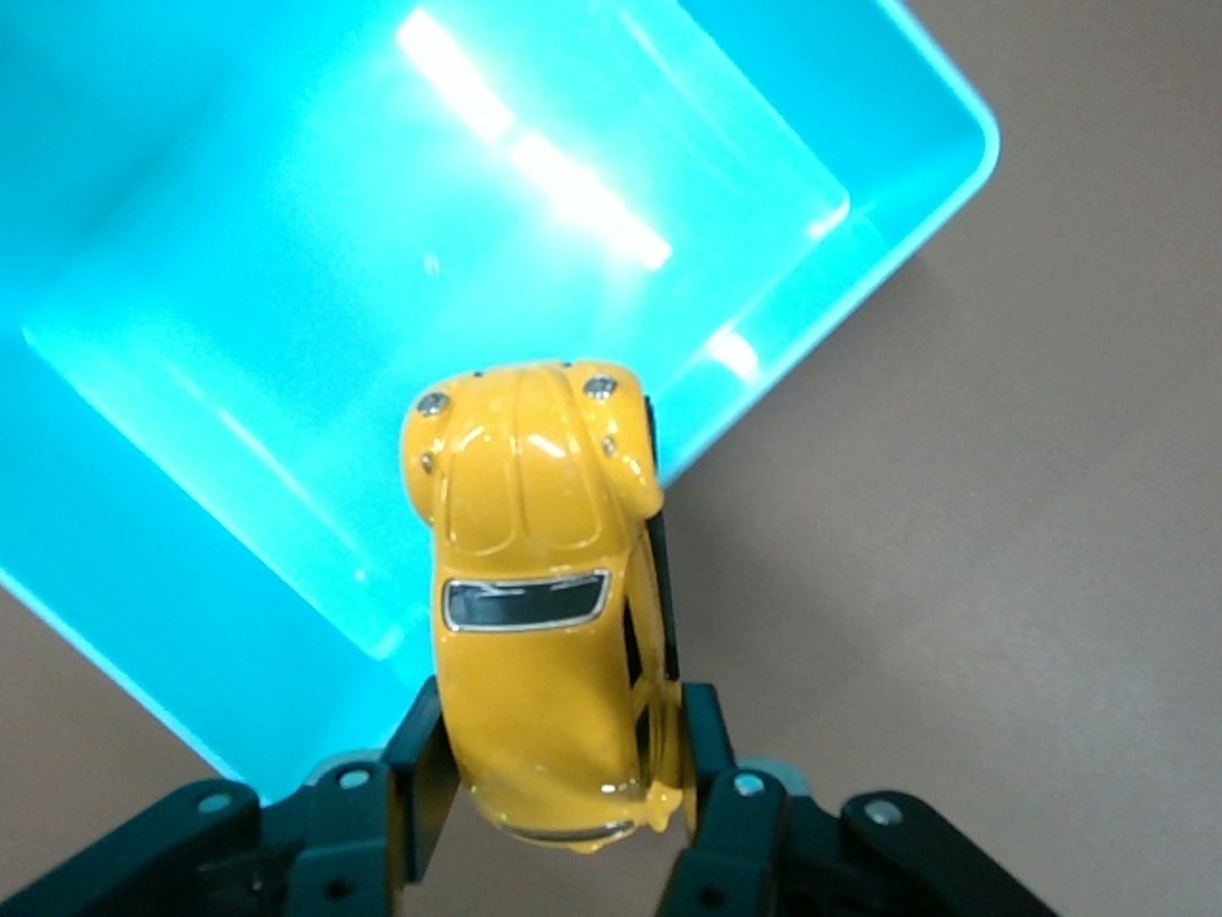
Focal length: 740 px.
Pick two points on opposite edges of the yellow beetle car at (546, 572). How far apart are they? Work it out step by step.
Real size ≈ 9.4 cm
Edge pixels: (515, 367), (588, 851)
Apparent size = √((588 - 515)² + (851 - 367)²) = 489 px
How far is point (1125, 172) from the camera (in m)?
0.310
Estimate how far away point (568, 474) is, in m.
0.127
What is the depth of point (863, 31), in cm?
21.7
